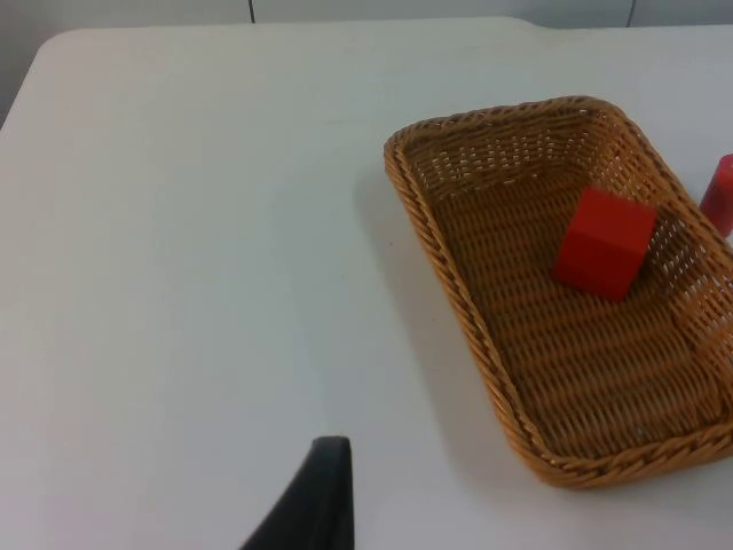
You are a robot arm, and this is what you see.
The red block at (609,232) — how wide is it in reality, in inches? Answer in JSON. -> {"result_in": 1.9}
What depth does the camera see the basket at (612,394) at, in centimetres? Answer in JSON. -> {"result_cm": 44.0}
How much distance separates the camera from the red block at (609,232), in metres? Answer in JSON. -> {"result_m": 0.458}
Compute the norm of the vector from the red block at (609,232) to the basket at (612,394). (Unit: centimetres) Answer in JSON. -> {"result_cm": 10.5}
